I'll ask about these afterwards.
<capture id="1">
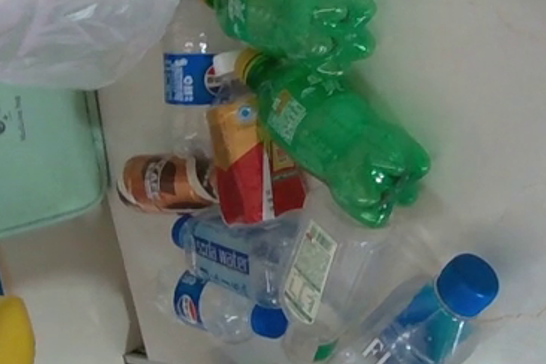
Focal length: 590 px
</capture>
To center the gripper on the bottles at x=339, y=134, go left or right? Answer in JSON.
{"answer": "right"}
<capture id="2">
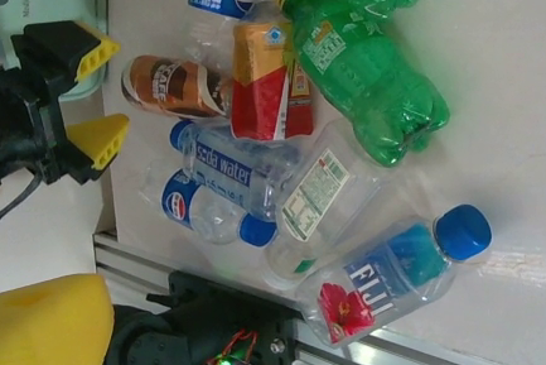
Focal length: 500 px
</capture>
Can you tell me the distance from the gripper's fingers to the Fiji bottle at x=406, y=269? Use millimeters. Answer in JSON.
{"answer_mm": 226}
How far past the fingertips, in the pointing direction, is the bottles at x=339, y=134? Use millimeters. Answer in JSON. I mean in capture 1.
{"answer_mm": 245}
